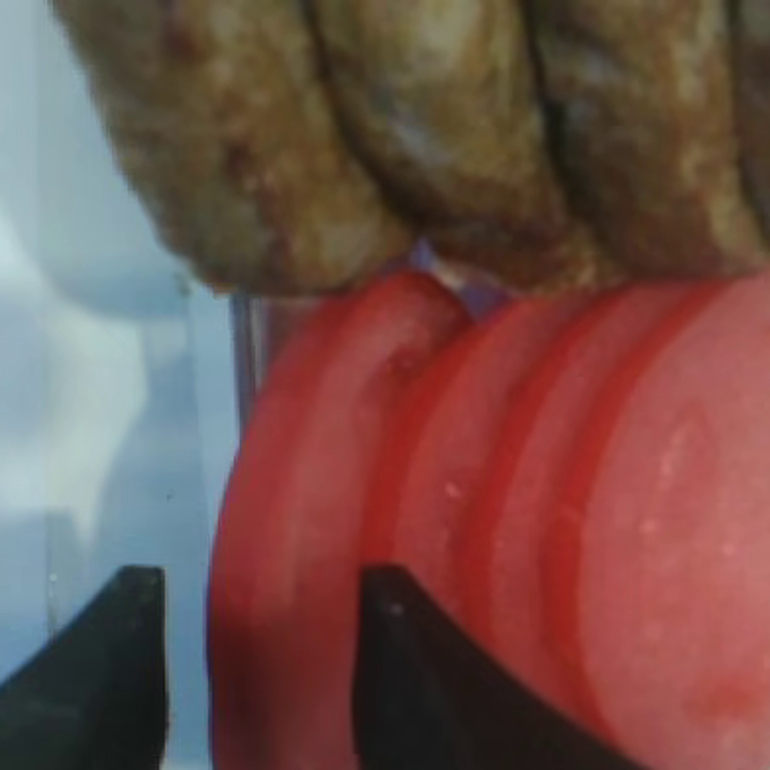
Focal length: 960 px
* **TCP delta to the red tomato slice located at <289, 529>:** 0.3 centimetres to the right, 1.8 centimetres up, 0.6 centimetres back
